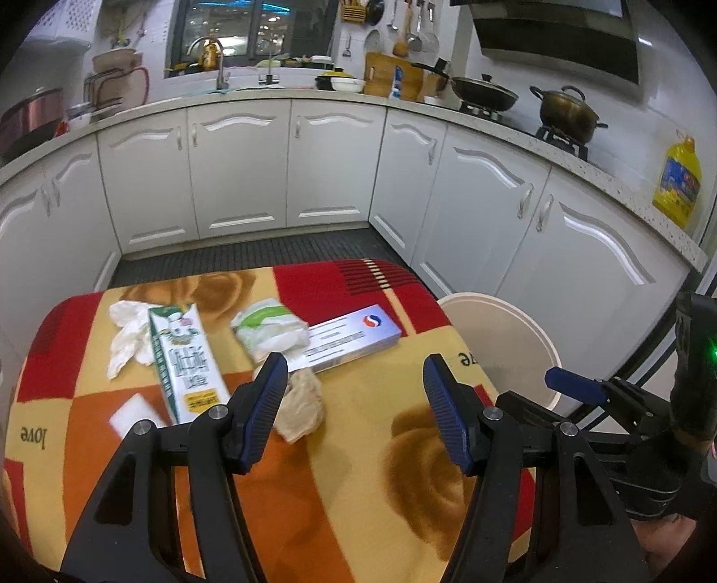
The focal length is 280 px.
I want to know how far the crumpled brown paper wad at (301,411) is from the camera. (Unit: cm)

18 centimetres.

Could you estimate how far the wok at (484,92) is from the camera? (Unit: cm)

83 centimetres.

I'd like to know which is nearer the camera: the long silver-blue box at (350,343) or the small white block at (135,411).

The small white block.

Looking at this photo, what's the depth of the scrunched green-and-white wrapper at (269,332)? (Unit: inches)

9 inches.

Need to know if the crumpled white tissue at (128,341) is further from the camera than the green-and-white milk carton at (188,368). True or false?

True.

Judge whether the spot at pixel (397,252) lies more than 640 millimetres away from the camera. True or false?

True.

